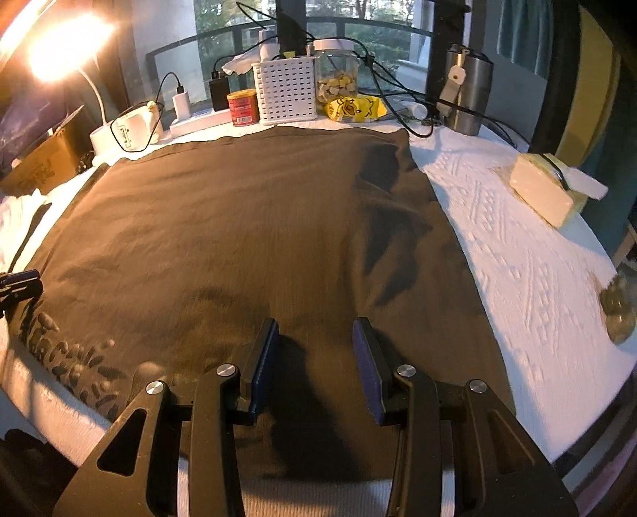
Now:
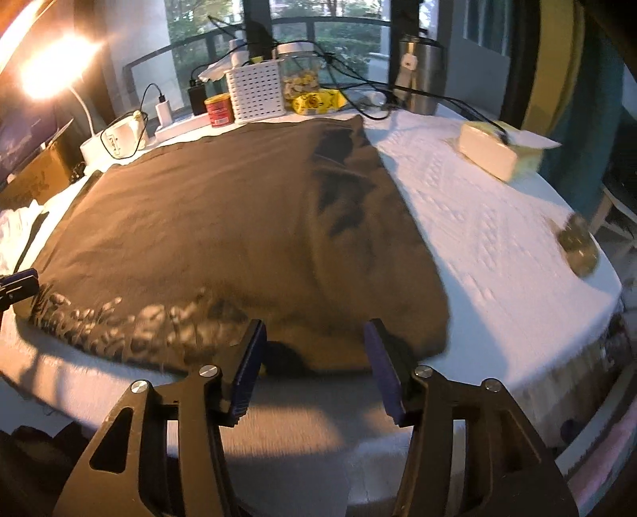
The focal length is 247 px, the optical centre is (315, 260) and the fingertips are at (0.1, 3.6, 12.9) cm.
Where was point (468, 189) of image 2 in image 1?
[523, 236]
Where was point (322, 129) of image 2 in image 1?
[363, 143]
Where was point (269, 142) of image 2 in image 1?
[300, 151]
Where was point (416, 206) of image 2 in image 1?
[473, 258]
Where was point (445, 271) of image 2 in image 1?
[502, 346]
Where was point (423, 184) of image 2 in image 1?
[478, 227]
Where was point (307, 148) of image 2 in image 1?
[348, 167]
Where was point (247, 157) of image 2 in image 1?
[273, 167]
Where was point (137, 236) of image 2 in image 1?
[136, 259]
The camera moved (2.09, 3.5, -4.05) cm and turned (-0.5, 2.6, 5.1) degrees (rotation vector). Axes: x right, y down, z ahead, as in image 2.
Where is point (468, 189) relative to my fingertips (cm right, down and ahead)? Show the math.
Same point in image 1: (523, 236)
Lens distortion: too large to triangulate
Depth by eye ≈ 21.9 cm
Right of the camera ≈ 16.5 cm
Down from the camera ≈ -7.6 cm
From the fingertips = (right, down, depth) - fingertips = (16.5, -7.6, 21.9) - (0.1, 3.6, 12.9) = (16.4, -11.2, 9.0) cm
Between the fingers? no
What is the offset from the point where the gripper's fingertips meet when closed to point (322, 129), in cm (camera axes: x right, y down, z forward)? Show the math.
Same point in image 1: (363, 143)
Lens distortion: too large to triangulate
Depth by eye ≈ 28.0 cm
Right of the camera ≈ 0.9 cm
Down from the camera ≈ -16.5 cm
From the fingertips = (right, down, depth) - fingertips = (0.9, -16.5, 28.0) - (0.1, 3.6, 12.9) = (0.8, -20.1, 15.1) cm
Between the fingers? no
